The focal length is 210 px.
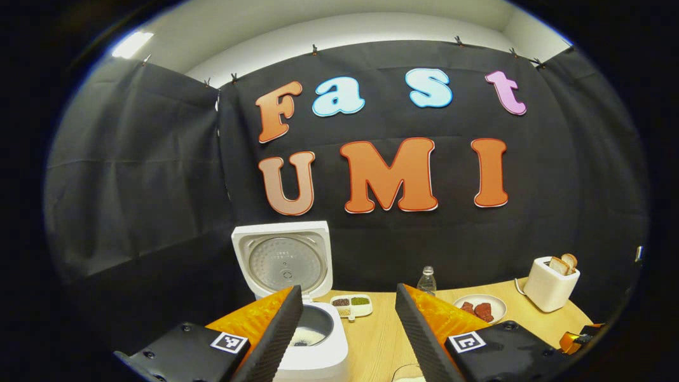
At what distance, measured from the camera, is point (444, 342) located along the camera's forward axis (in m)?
0.057

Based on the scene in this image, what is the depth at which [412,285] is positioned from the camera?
2.333 feet

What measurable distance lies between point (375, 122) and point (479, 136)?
41.2 centimetres

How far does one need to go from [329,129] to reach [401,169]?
35.4cm

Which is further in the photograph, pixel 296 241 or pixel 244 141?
pixel 244 141

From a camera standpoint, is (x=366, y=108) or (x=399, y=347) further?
(x=366, y=108)

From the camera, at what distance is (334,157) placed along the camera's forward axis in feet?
2.673

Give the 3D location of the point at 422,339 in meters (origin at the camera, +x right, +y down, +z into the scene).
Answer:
(0.042, 0.084, 0.070)

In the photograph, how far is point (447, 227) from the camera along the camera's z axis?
2.171ft

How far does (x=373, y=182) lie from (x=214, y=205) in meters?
0.789

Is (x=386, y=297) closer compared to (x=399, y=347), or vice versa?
(x=399, y=347)

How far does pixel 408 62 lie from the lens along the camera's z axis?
2.252ft

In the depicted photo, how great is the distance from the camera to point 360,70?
2.503ft

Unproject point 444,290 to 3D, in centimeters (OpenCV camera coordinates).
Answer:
(42.5, 44.9, 64.4)

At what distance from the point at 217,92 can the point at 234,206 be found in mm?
919

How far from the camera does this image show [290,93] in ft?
2.954

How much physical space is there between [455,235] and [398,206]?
0.833 ft

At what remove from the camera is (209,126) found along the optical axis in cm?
98.6

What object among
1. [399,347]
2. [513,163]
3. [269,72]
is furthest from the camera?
[269,72]

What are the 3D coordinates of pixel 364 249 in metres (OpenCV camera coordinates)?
(0.101, 0.268, 0.784)

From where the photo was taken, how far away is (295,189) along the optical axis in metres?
0.910

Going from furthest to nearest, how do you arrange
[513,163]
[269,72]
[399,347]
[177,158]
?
[269,72]
[177,158]
[513,163]
[399,347]

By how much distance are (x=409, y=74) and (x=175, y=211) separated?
1160 mm
